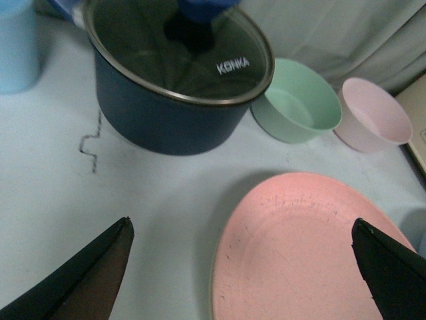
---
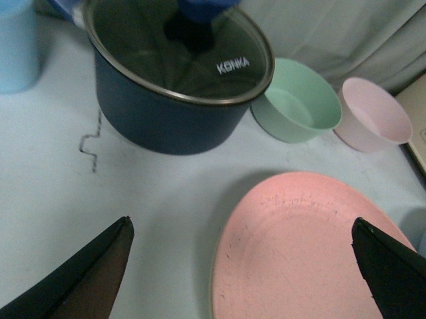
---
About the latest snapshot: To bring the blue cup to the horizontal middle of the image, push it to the right.
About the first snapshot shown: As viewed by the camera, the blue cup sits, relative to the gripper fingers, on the left.
